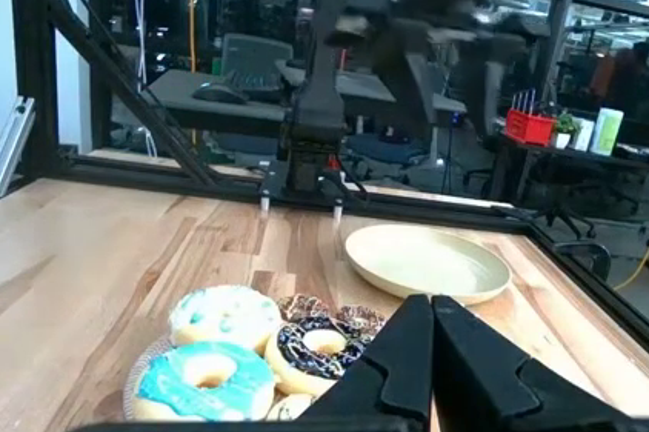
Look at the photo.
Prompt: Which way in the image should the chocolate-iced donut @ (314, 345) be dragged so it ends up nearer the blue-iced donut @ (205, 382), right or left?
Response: left

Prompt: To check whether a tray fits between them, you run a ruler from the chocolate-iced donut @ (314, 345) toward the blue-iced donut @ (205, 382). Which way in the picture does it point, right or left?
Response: left

